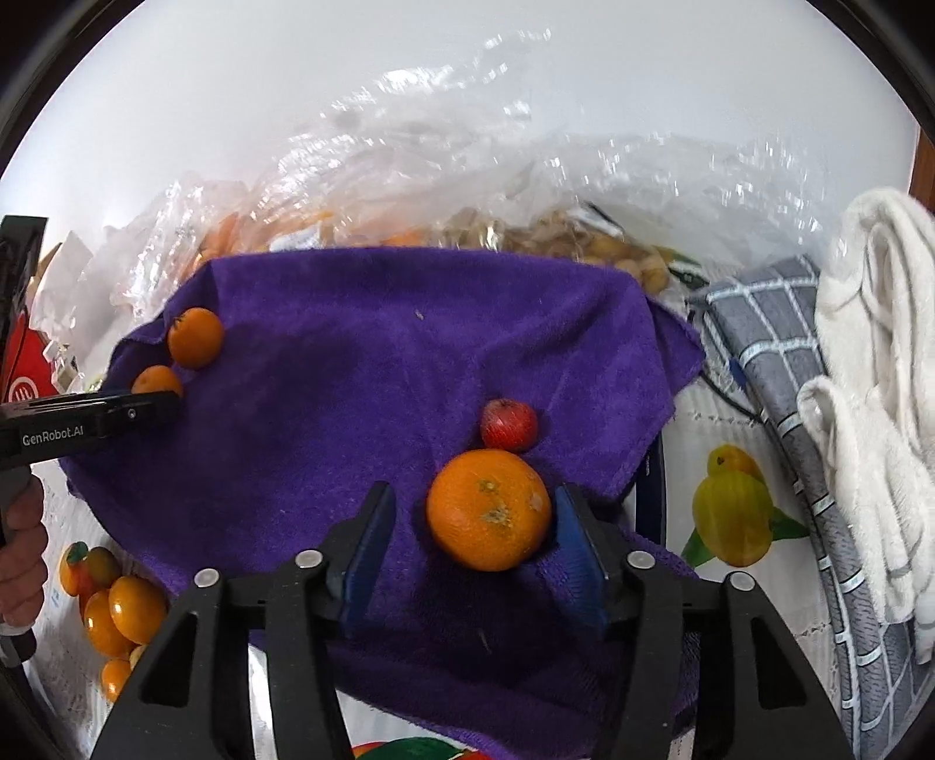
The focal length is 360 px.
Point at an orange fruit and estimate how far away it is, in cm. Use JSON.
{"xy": [488, 507], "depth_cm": 10.3}
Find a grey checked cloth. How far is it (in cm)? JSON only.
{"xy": [758, 317], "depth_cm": 15.2}
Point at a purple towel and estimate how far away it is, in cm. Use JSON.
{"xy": [358, 368], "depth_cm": 18.2}
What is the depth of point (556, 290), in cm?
17.9
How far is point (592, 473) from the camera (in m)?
0.12
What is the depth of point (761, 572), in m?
0.11
